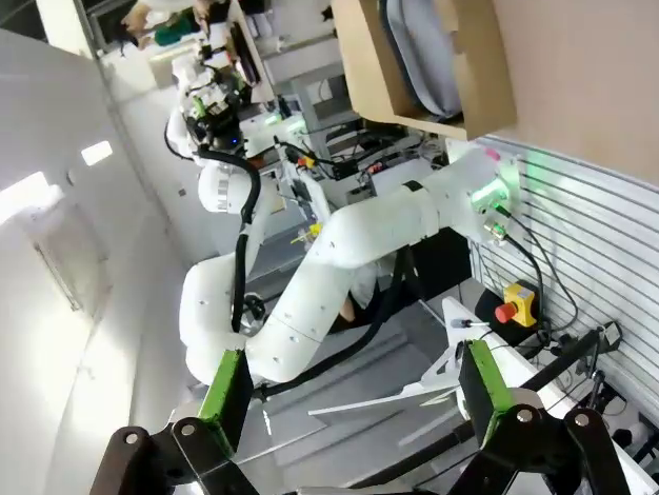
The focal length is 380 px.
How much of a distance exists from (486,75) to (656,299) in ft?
1.08

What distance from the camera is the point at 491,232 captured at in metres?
0.55

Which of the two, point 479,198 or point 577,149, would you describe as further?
point 479,198

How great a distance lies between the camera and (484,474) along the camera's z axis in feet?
0.24

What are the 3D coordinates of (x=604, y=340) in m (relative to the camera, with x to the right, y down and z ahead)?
(0.373, 0.124, 0.412)

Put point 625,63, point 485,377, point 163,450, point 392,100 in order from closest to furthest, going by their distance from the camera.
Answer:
point 163,450 < point 485,377 < point 625,63 < point 392,100

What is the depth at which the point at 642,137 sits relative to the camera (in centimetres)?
26.5

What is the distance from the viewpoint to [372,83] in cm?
52.0

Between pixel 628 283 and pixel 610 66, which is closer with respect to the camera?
pixel 610 66

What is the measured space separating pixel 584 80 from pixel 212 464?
0.42 meters

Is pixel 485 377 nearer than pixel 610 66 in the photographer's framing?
Yes

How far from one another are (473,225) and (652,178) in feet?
0.99

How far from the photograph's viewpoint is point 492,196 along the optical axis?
526 millimetres

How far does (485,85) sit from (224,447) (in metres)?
0.44

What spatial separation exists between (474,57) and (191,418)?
16.62 inches

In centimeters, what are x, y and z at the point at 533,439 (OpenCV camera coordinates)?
(5.4, 5.0, 8.2)

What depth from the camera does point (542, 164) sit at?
429 mm

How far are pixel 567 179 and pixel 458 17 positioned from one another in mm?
231

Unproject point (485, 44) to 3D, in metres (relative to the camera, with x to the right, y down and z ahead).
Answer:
(0.175, -0.229, 0.365)

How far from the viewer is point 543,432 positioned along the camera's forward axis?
83mm

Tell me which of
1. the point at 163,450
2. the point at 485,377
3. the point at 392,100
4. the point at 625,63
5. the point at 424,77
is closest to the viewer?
the point at 163,450

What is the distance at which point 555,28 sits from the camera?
0.29 meters

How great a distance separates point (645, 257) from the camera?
1.070 ft
